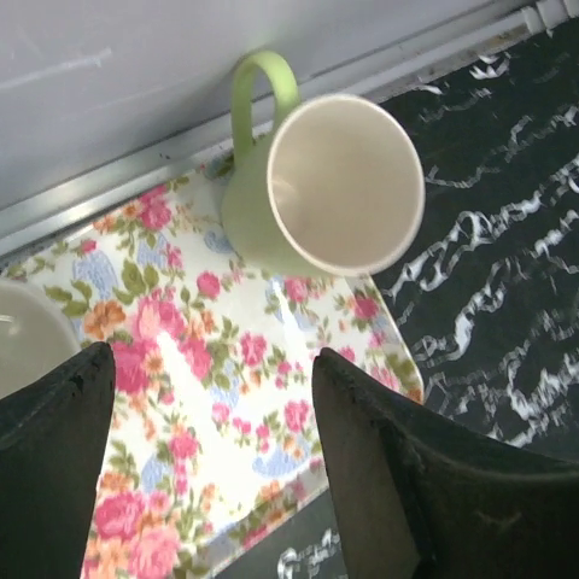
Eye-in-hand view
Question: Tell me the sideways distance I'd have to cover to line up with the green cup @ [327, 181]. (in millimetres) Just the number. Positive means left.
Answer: -64

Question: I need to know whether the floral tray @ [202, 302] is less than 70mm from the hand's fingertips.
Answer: No.

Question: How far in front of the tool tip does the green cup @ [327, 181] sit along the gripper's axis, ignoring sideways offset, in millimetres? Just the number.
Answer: 157

